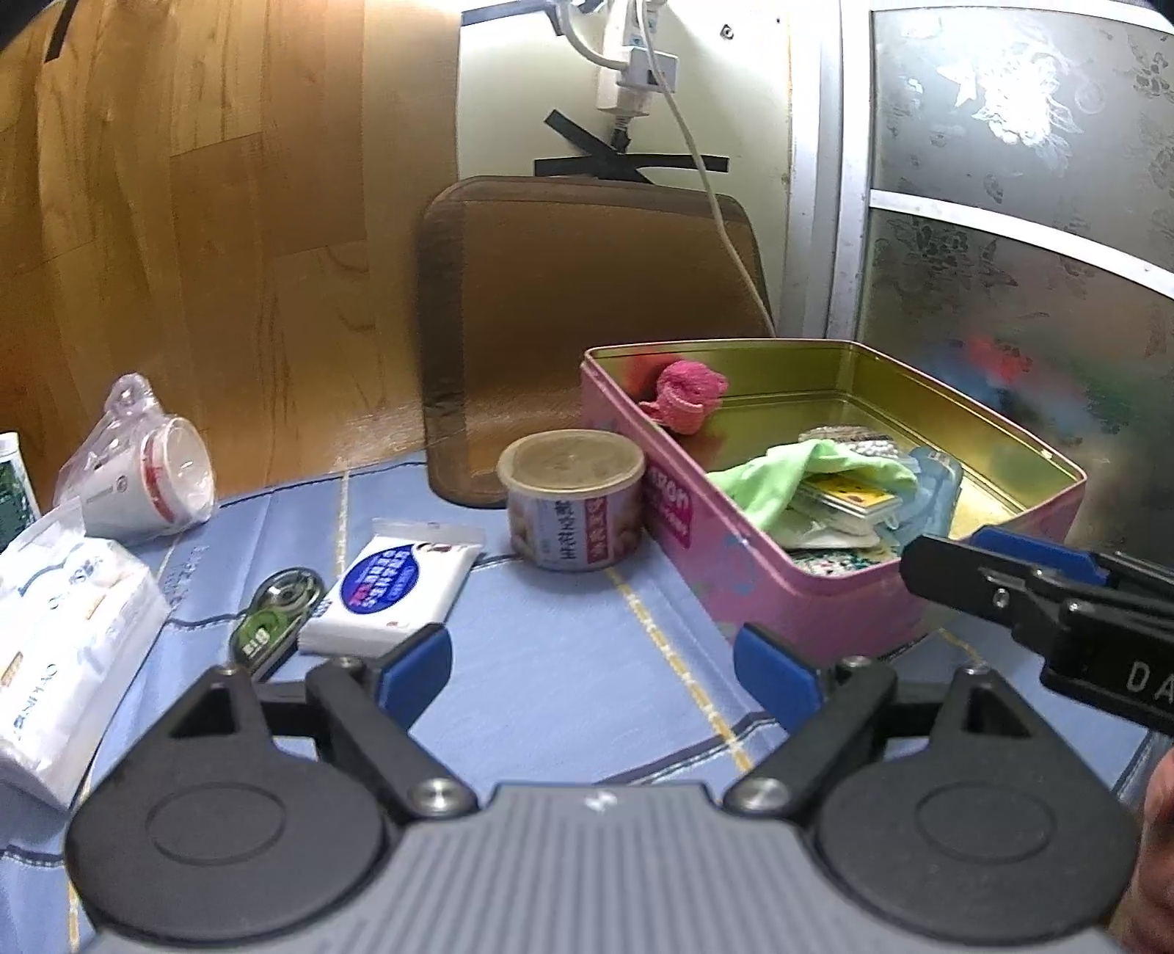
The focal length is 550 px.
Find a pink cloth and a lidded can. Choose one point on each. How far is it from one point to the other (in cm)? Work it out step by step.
Pink cloth: pixel (687, 393), depth ~ 42.0 cm
Lidded can: pixel (569, 500), depth ~ 28.5 cm
Difference in the image plane ~ 11.9 cm
Depth difference = 42.0 - 28.5 = 13.5 cm
Total distance = sqrt(difference in the image plane**2 + depth difference**2) = sqrt(11.9**2 + 13.5**2) = 18.0 cm
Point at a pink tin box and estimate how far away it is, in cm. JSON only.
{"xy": [808, 588], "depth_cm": 20.0}
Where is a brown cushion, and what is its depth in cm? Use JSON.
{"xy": [588, 323], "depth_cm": 49.0}
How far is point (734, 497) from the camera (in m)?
0.281
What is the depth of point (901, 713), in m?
0.086
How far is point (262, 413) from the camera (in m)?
0.426
